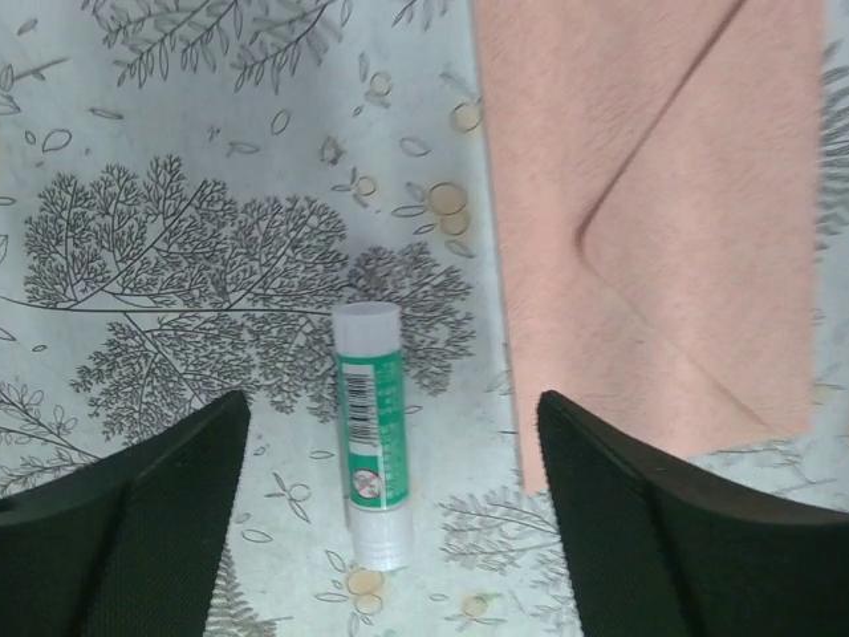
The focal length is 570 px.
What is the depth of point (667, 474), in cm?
9.1
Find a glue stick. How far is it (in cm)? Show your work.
Position in the image: (365, 321)
Edge pixels: (341, 438), (405, 434)
Apparent size = √((405 − 341)² + (438 − 434)²) = 64 px
True size ≈ 1.9 cm
Depth = focal length × true size / apparent size = 570 × 1.9 / 64 = 16.9 cm
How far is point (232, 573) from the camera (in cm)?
19.0
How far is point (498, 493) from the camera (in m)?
0.20
